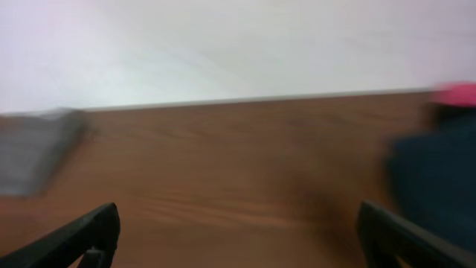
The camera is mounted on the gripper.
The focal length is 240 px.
the navy cloth seen at (432, 162) lateral side = right
the navy cloth seen at (432, 162) depth estimate (centimetres) = 39.6
